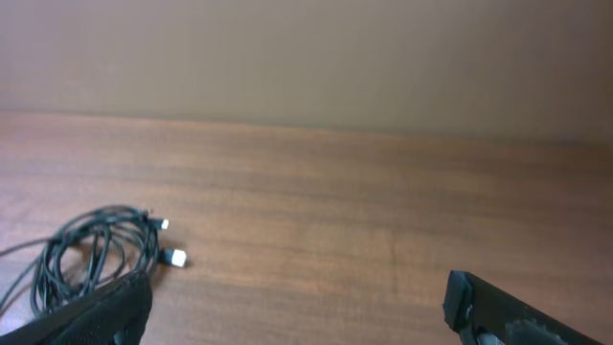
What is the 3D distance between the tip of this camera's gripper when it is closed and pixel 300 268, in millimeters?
226

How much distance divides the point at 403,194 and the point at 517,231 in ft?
0.451

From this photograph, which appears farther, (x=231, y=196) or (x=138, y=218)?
(x=231, y=196)

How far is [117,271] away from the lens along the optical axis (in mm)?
303

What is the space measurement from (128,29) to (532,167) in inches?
29.07

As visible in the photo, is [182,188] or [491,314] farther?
[182,188]

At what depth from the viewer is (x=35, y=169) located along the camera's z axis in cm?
46.8

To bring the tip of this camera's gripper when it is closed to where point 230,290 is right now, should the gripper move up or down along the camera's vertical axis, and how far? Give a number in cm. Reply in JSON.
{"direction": "down", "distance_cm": 7.6}

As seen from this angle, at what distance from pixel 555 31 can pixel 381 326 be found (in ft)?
1.765

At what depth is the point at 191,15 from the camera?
1.778 ft

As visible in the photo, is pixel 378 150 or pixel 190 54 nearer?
pixel 378 150

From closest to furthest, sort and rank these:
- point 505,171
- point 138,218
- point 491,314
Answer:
point 491,314 → point 138,218 → point 505,171

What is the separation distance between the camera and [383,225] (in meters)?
0.371

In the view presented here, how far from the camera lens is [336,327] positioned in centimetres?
25.9

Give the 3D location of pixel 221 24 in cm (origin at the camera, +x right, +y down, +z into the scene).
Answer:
(-14.4, -25.9, 54.4)

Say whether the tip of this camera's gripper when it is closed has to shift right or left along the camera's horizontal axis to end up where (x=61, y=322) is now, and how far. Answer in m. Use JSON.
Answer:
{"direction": "left", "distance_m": 0.048}

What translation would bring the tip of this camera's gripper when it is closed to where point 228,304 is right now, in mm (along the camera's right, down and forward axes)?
(-67, 83, 181)

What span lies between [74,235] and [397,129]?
532mm

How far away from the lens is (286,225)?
368 millimetres

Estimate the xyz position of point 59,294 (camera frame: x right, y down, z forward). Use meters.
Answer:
(-0.211, 0.107, 0.266)

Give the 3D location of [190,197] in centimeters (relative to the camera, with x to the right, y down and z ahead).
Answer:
(-15.0, 3.5, 41.2)

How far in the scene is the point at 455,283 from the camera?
0.093 m

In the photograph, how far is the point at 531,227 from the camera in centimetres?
37.1

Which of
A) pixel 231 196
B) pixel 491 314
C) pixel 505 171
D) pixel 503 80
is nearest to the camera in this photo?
pixel 491 314

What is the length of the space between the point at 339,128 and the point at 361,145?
0.263 ft

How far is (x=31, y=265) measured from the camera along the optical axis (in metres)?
0.305

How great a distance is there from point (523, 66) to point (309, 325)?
21.49 inches
